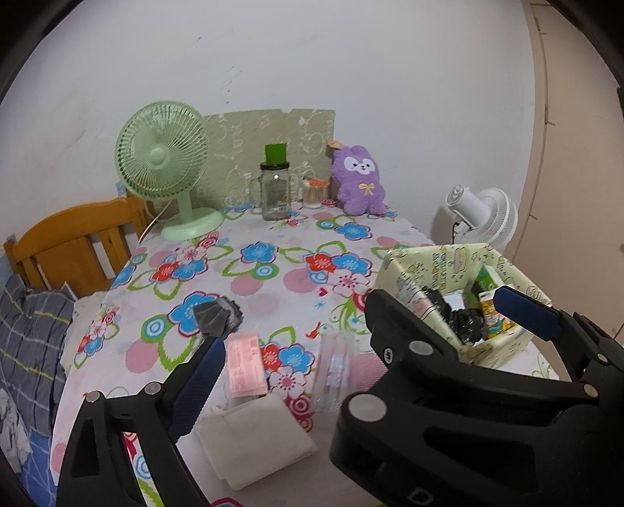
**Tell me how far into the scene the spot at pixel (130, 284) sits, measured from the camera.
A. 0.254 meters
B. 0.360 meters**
B

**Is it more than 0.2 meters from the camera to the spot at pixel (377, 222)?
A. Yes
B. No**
A

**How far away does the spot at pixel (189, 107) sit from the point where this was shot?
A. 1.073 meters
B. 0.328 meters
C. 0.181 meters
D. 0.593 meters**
B

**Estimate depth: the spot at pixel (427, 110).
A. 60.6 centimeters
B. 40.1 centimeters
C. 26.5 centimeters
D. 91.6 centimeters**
A

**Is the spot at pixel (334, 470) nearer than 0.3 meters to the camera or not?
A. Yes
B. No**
A

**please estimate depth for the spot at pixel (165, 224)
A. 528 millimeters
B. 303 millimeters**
A

